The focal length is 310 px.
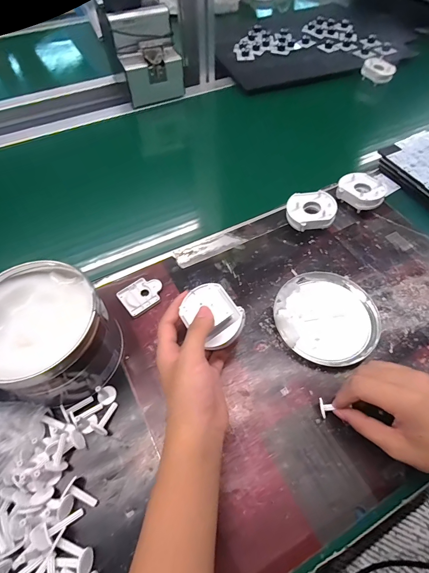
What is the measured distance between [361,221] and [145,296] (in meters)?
0.355

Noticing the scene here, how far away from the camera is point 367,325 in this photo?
395 mm

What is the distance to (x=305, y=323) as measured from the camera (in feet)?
1.317

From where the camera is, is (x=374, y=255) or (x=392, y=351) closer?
(x=392, y=351)

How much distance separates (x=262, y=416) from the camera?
0.343 m

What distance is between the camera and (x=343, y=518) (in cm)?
29.6

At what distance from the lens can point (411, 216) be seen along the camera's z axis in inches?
19.60

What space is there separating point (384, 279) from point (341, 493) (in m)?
0.271

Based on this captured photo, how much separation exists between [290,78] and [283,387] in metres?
0.721

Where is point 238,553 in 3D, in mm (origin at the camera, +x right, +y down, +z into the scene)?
(22, 243, 286)

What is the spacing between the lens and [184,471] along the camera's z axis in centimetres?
25.8

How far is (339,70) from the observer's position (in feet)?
2.420

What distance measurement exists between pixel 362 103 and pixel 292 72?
0.201 meters

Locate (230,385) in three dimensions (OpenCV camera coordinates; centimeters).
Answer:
(1.9, 11.3, 35.9)

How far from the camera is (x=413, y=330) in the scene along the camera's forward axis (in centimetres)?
39.2

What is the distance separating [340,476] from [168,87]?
2.484ft

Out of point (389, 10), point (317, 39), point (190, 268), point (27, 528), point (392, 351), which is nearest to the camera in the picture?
point (27, 528)

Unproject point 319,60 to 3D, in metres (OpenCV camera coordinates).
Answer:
(0.262, -0.563, 0.775)

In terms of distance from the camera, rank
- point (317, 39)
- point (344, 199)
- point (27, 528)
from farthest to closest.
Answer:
1. point (317, 39)
2. point (344, 199)
3. point (27, 528)

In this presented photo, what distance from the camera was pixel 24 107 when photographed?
75.6 centimetres

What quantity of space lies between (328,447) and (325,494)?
4.3 centimetres
